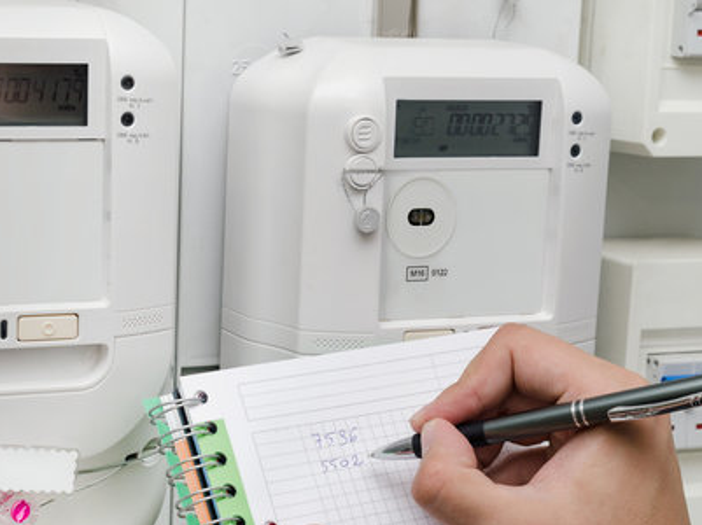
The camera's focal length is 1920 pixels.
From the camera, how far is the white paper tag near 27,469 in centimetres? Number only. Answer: 82.4
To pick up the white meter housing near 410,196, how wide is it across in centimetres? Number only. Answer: 17.5
